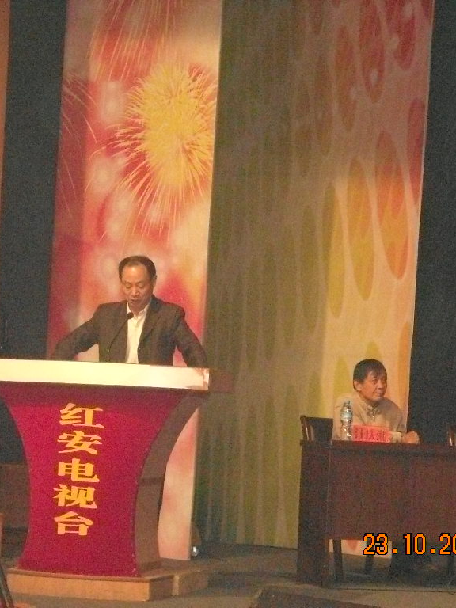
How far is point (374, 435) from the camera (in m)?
13.235
